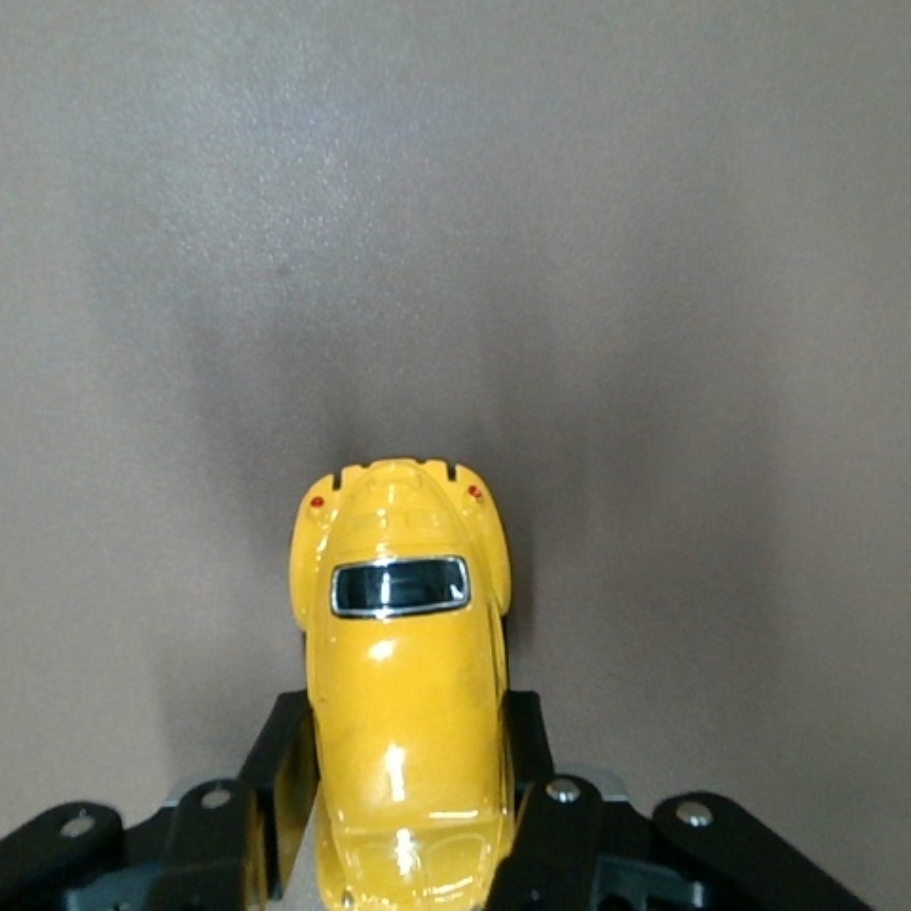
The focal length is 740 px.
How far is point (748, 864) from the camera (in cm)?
9.6
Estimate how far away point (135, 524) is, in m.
0.167
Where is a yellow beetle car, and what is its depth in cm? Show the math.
Position in the image: (401, 587)
Opposite edges: (307, 686), (505, 683)
Size in the image = √((505 − 307)² + (686 − 683)²) = 198 px
Real size ≈ 3.8 cm
Distance from the camera = focal length × real size ÷ size in the image = 740 × 3.8 ÷ 198 = 14.2 cm
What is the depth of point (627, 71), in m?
0.158
